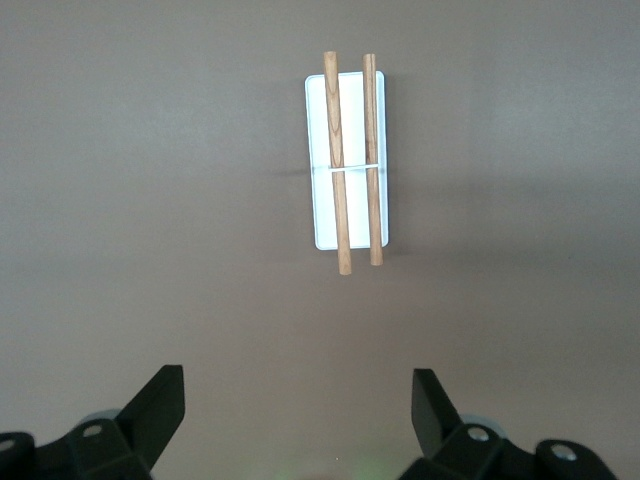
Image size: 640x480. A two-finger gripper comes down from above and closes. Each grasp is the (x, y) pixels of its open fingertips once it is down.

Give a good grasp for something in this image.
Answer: [[321, 193], [384, 167]]

